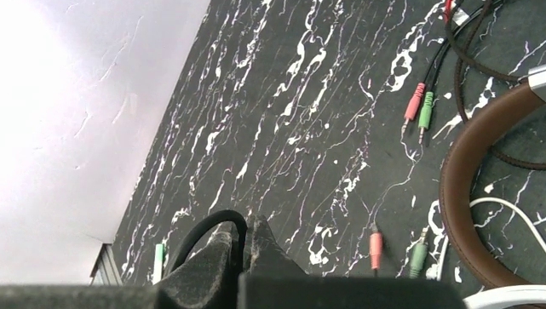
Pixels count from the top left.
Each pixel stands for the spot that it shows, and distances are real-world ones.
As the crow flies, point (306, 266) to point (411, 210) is 12.9 cm.
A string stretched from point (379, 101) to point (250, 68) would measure 27.7 cm.
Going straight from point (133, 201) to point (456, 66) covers 71.7 cm.
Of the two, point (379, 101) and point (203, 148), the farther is point (203, 148).
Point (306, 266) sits 38.4 cm from the camera.
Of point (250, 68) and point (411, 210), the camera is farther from point (250, 68).
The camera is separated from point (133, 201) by 82.6 cm.
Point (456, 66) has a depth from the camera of 31.9 cm.
